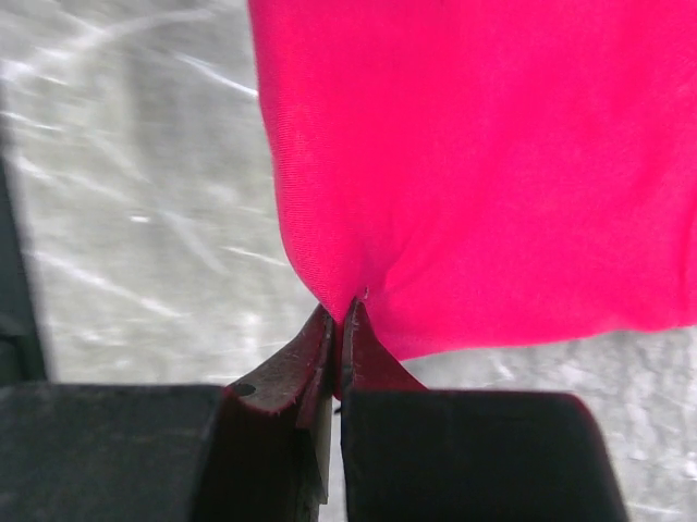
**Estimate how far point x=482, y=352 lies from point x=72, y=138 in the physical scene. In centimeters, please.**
About 24 cm apart.

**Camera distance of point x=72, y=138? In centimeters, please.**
I'd say 22 cm.

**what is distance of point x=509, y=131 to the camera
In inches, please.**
It's 7 in away.

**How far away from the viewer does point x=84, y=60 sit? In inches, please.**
Approximately 8 in.

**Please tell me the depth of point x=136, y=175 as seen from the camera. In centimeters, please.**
The camera is 22 cm from point x=136, y=175.

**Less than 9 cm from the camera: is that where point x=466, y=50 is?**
No.

